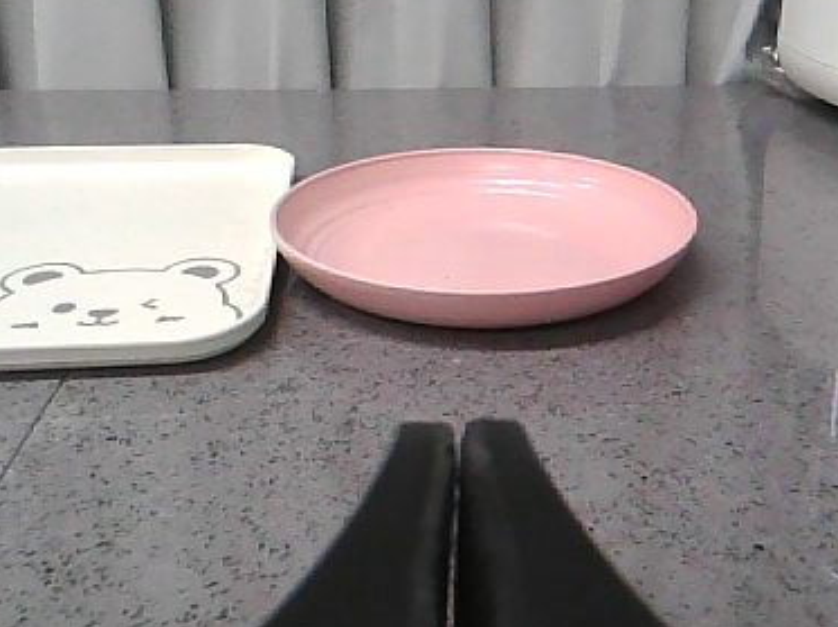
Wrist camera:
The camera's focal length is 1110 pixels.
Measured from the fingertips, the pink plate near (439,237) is 43.1cm away.
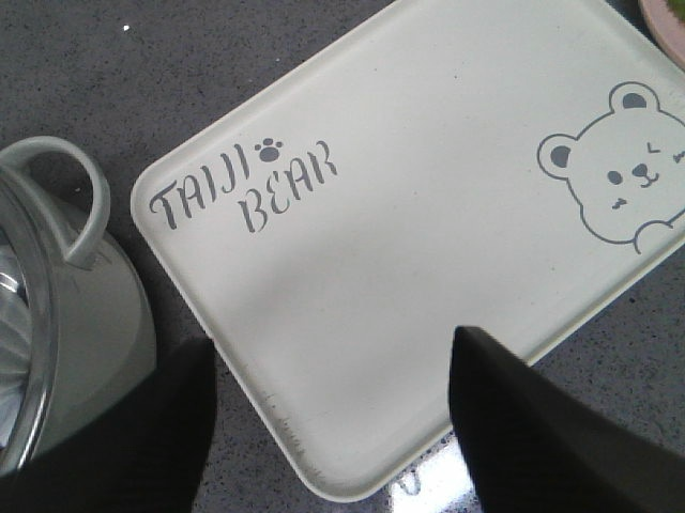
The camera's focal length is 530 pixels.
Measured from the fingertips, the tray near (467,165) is 29.1cm away.
